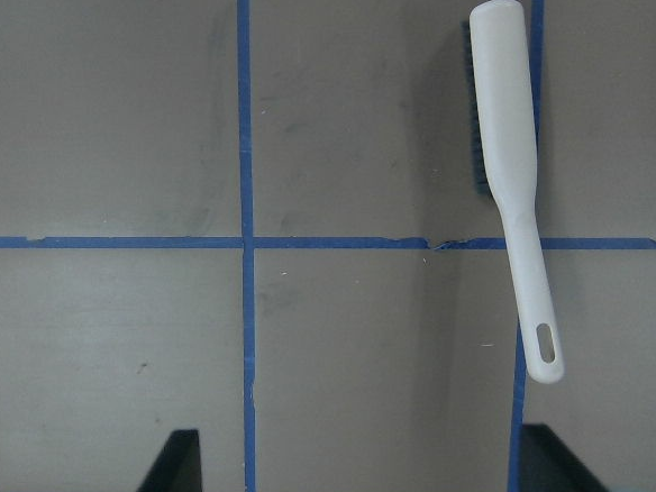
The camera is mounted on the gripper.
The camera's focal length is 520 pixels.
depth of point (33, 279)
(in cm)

About 44.8 cm.

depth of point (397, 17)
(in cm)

About 41.9 cm.

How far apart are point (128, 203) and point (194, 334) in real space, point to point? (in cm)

About 12.6 cm.

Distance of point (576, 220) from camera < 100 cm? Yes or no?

Yes.

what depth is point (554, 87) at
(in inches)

About 16.8 in.

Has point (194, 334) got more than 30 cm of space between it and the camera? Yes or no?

Yes.

